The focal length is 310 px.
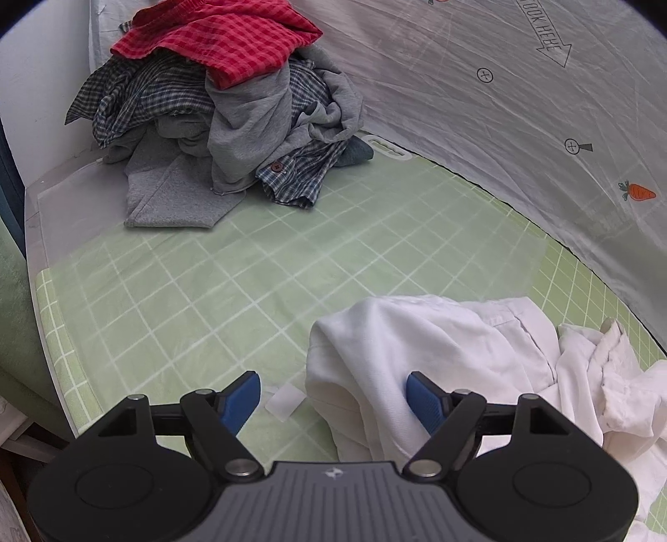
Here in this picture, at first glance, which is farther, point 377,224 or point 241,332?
point 377,224

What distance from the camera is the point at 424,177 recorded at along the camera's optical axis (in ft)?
1.50

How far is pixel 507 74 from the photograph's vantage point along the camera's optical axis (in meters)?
0.35

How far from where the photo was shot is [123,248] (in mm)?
292

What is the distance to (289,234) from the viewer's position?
0.34 m

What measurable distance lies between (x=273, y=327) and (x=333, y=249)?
114mm

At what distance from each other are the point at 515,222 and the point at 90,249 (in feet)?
2.01

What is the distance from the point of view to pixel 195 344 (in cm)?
24.6

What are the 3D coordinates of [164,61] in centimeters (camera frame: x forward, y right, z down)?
(26.3, -21.8, -31.0)

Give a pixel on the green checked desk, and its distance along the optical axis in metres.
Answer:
(175, 300), 0.267 metres

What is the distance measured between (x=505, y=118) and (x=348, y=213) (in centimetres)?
34.4

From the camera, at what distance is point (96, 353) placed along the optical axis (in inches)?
8.65

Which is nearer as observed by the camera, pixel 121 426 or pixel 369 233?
pixel 121 426

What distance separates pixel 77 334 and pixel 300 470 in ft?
0.96

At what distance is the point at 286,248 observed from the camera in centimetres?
32.4

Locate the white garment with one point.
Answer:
[438, 355]

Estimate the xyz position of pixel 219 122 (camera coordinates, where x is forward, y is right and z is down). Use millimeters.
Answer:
(285, -127, -199)

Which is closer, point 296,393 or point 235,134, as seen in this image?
point 296,393

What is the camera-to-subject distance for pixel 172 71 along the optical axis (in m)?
0.26
